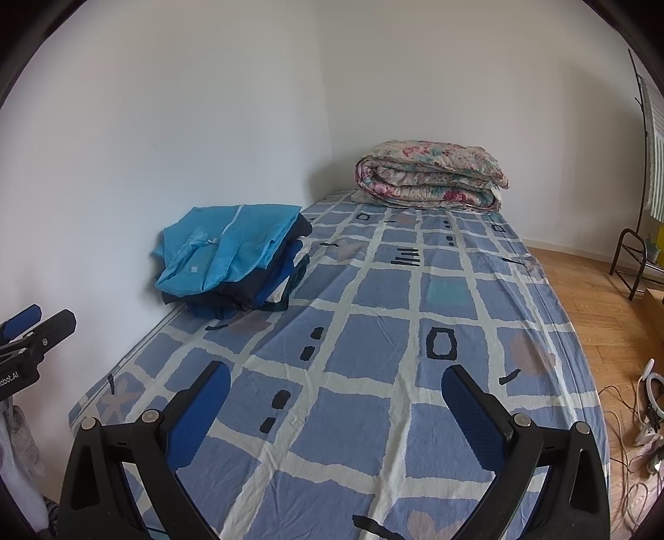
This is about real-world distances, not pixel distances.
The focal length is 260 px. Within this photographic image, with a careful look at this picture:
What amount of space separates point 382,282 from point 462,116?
1.29 metres

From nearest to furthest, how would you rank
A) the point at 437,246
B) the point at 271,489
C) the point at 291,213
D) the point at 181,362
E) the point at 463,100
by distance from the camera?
the point at 271,489 → the point at 181,362 → the point at 291,213 → the point at 437,246 → the point at 463,100

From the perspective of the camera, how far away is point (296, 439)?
1.050 ft

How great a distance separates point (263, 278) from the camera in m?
0.50

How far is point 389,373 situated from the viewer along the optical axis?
404 millimetres

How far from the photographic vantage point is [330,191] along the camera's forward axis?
1561 millimetres

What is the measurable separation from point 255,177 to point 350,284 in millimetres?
602

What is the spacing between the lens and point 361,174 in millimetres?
1080

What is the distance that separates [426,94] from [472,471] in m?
1.67

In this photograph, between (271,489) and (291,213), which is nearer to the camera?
(271,489)

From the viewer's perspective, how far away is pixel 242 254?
1.602 feet

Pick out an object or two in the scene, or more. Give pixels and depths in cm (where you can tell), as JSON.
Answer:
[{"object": "dark metal rack", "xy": [635, 258]}, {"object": "rolled floral quilt", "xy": [432, 179], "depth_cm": 100.6}]

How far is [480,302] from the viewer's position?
51.8 cm

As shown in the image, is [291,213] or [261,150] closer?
[291,213]

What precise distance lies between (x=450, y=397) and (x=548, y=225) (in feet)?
6.27

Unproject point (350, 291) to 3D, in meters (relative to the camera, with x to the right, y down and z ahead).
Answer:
(0.037, 0.004, 0.605)

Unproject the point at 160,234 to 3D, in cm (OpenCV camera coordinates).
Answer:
(-46.5, -14.8, 56.1)

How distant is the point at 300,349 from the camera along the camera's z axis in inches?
18.53
